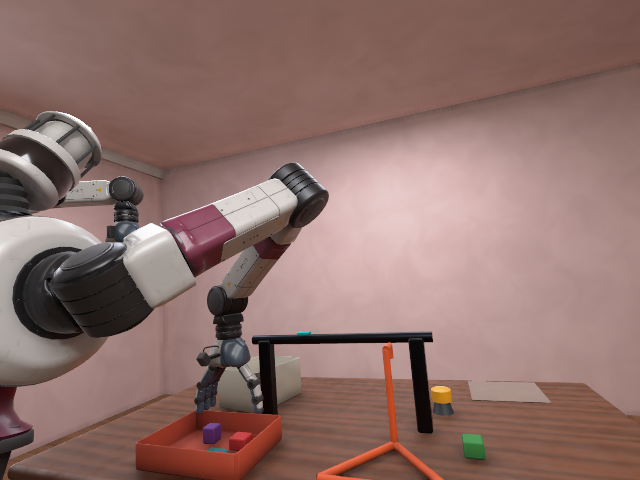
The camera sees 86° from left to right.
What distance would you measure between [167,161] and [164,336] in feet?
6.931

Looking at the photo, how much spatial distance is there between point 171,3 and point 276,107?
1256 mm

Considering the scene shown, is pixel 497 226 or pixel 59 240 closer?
pixel 59 240

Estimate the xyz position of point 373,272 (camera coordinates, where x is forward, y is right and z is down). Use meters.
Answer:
(3.357, 0.525, 0.319)

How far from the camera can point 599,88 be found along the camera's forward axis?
2.869m

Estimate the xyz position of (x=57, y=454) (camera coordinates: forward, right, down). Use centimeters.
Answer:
(84.1, -64.5, 52.7)

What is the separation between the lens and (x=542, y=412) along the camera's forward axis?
34.64 inches

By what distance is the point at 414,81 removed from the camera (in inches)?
111.10

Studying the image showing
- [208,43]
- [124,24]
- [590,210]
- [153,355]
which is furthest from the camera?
[153,355]

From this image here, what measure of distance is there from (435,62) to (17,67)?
2.942 metres

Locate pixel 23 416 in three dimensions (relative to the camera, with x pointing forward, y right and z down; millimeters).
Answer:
(2723, -2360, 1405)

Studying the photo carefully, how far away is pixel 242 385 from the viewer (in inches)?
41.22

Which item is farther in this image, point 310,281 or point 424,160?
point 310,281

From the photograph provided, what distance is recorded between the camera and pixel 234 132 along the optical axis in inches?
137.60

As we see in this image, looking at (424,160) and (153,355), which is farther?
(153,355)

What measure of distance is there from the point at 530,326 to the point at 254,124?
3.080 meters

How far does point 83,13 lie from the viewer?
75.66 inches

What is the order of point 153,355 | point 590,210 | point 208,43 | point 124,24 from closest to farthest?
point 124,24
point 208,43
point 590,210
point 153,355

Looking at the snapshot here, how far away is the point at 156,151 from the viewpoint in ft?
12.515

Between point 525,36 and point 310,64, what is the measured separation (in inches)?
59.38

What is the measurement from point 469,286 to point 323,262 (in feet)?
4.591

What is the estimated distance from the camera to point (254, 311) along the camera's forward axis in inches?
147.90

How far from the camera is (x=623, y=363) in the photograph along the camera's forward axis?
263.6 centimetres
